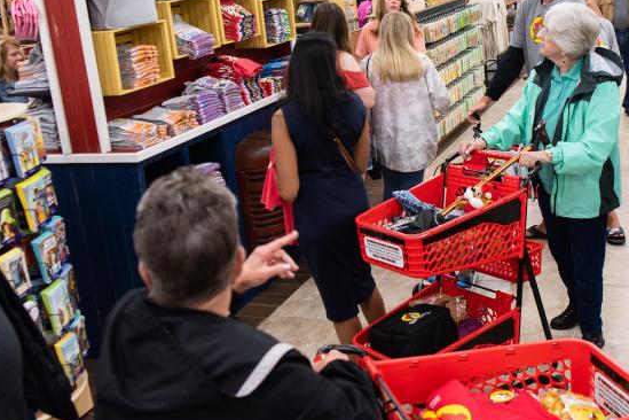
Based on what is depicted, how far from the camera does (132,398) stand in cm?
148

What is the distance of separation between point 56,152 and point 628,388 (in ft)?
11.1

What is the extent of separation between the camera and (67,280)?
3699 mm

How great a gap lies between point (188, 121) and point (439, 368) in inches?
119

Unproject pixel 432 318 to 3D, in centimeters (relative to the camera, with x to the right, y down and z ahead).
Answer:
(44, 40, 304)

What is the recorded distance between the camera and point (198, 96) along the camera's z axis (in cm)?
498

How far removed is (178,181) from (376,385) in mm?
802

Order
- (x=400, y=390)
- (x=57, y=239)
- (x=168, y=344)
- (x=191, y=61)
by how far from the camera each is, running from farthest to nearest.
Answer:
(x=191, y=61)
(x=57, y=239)
(x=400, y=390)
(x=168, y=344)

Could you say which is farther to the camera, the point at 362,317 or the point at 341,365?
the point at 362,317

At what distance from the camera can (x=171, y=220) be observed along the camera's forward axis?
1507 mm

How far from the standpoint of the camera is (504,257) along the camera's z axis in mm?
3178

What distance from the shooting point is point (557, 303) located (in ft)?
15.0

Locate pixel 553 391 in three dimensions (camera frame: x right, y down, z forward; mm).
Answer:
(646, 490, 2201)

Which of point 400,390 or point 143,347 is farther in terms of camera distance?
point 400,390

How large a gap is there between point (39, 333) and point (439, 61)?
655 cm

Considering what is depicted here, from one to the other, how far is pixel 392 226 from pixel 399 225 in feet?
0.13

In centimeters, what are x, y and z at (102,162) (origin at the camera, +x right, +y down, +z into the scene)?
(-113, -25, 433)

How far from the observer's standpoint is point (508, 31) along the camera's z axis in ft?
37.3

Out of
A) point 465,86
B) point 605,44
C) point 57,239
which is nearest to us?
point 57,239

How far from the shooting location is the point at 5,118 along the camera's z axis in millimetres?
3272

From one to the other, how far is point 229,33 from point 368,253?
2.92m

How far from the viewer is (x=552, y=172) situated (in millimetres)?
3543

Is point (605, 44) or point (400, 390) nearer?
point (400, 390)
